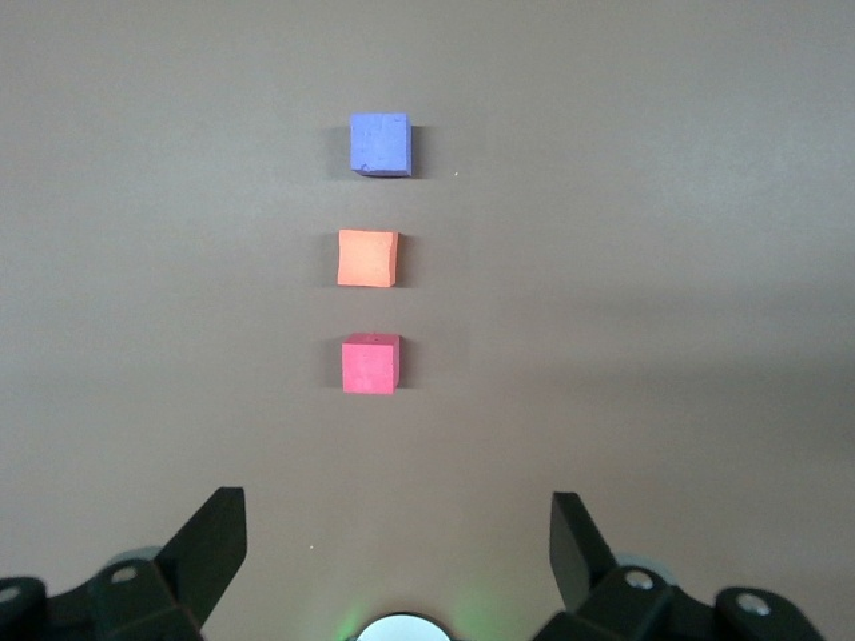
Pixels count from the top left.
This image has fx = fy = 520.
Find the distance between the orange block and the camera. Measure in m. -> 0.572
How wide do my fingers need to spread to hold the orange block? Measure in m. -> 0.062
